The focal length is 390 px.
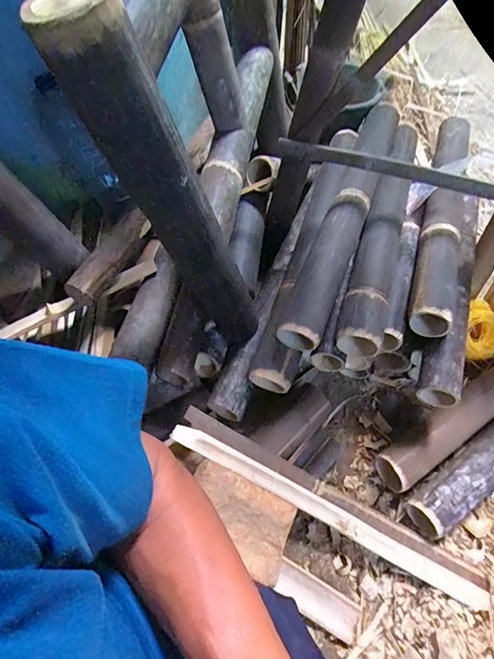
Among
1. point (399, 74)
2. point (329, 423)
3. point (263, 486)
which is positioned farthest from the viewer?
point (399, 74)

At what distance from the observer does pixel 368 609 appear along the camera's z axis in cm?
58.0

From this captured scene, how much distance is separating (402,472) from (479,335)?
33.8cm

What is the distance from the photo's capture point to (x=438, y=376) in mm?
583

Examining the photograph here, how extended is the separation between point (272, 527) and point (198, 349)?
29.6 centimetres

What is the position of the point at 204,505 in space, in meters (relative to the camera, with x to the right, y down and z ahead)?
(-0.034, 0.140, 0.306)

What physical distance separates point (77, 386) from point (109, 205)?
0.431 m

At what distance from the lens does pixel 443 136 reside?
0.825m

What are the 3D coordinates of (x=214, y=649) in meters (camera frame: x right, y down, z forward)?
(-0.020, 0.195, 0.235)

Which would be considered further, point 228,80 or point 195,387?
point 195,387

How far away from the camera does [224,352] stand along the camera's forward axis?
0.692 metres

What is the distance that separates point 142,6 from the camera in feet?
1.015

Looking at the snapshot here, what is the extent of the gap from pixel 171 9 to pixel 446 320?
50.8 centimetres

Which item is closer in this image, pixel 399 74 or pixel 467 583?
pixel 467 583

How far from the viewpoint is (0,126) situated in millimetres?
300

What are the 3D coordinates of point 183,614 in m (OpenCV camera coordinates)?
(-0.042, 0.187, 0.253)

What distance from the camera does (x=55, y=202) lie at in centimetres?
50.9

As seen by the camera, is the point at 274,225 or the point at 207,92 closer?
the point at 207,92

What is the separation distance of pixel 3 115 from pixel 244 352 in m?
0.470

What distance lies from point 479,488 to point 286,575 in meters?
0.331

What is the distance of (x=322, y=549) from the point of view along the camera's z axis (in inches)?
24.53

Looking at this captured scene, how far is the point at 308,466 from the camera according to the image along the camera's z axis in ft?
2.194

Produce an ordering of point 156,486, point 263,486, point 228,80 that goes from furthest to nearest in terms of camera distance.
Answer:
point 263,486, point 228,80, point 156,486
